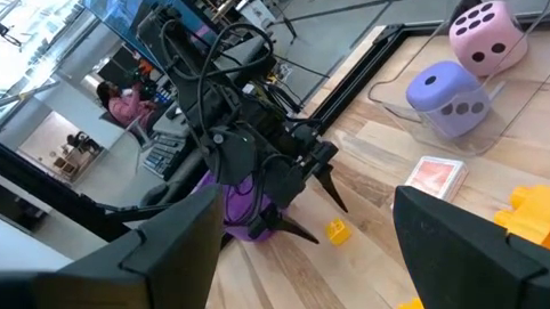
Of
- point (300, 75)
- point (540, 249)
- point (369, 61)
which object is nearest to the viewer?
point (540, 249)

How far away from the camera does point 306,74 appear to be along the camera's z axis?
357.3 cm

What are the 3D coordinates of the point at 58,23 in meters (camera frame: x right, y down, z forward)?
(-2.827, -1.717, 4.754)

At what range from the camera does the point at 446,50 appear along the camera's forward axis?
2.240 ft

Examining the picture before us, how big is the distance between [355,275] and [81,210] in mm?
508

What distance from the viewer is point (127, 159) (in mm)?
5010

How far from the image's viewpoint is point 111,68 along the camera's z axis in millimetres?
5040

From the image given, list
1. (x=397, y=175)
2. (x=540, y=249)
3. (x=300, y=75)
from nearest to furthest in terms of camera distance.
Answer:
(x=540, y=249) < (x=397, y=175) < (x=300, y=75)

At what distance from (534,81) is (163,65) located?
20.92 inches

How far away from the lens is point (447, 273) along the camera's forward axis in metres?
0.080

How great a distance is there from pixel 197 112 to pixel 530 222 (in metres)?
0.416

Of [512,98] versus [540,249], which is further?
[512,98]

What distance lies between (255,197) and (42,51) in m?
5.399

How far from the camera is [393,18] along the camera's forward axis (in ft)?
9.873

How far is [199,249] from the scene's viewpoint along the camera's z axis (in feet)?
0.278

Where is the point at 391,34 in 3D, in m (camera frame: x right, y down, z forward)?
(0.268, -0.275, 0.838)

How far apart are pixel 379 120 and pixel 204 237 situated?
0.652m

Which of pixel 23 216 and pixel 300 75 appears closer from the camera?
pixel 300 75

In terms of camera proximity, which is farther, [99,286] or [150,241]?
[150,241]

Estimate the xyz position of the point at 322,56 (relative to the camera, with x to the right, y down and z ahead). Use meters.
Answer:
(0.461, -0.957, 3.577)

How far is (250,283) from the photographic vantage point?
668 mm

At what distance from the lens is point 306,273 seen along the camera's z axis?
0.579 m

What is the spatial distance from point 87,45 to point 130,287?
224.62 inches
